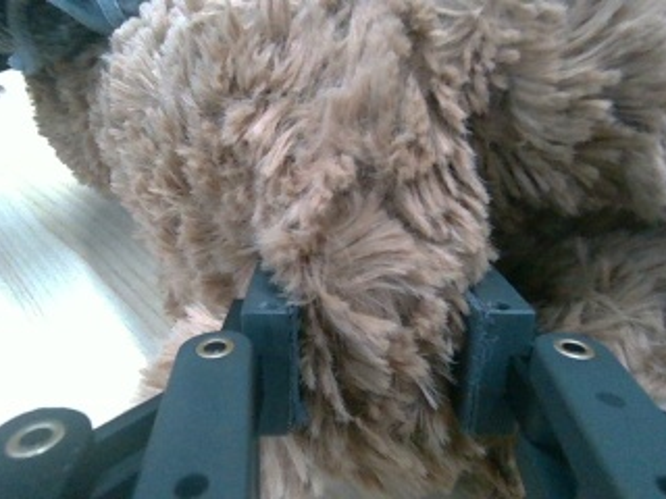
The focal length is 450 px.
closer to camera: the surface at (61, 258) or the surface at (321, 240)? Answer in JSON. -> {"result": "surface at (321, 240)"}
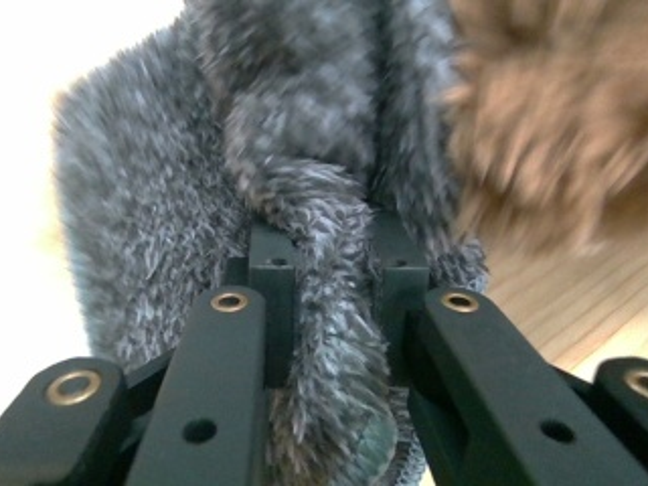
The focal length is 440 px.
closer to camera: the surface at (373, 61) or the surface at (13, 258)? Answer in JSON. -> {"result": "surface at (373, 61)"}
